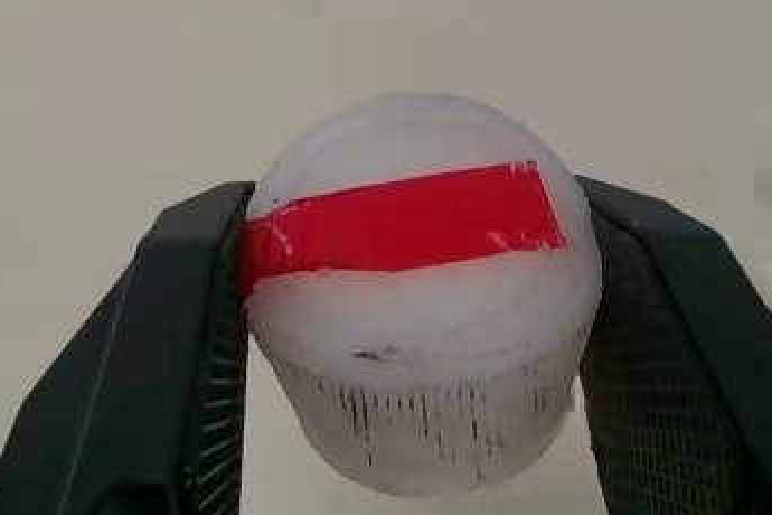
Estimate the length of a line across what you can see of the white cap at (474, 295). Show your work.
True span ≈ 3.2 cm
Opposite edges: (245, 295), (600, 295)
Apparent span = 600 - 245 = 355 px
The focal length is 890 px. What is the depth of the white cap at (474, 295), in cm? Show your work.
Distance from the camera = focal length · true span / apparent span = 890 · 3.2 / 355 = 8.0 cm
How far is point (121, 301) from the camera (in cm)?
7.2
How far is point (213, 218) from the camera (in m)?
0.08
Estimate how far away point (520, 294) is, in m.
0.07
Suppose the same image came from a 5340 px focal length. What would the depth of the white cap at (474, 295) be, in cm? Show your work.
Distance from the camera = focal length · true span / apparent span = 5340 · 3.2 / 355 = 48.1 cm
